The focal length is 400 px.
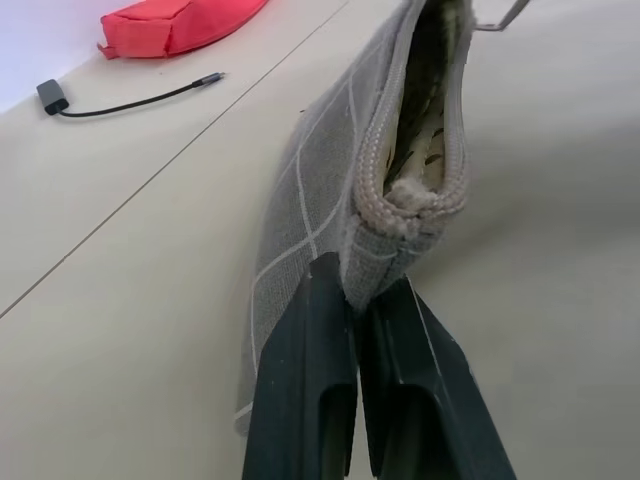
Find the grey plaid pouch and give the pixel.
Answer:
(330, 190)

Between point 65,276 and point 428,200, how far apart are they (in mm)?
263

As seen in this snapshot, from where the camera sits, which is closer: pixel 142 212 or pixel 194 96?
pixel 142 212

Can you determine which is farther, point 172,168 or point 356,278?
point 172,168

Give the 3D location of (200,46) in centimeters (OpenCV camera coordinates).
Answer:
(-14.5, -23.9, 47.8)

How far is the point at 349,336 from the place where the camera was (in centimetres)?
6.5

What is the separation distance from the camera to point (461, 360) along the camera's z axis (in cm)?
6.3

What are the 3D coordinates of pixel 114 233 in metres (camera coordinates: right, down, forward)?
(-0.138, -0.005, 0.265)

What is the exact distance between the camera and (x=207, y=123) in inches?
13.23

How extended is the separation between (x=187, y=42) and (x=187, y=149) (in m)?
0.228

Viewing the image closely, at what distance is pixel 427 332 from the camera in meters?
0.066

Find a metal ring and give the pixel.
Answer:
[499, 15]

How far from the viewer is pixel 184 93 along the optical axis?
15.58 inches

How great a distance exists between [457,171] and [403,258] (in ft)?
0.060

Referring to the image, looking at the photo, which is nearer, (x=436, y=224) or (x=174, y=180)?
(x=436, y=224)

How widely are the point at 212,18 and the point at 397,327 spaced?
508 mm

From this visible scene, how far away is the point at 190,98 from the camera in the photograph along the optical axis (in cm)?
38.2

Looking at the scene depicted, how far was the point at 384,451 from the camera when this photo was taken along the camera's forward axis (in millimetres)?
64

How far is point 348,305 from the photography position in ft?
0.233
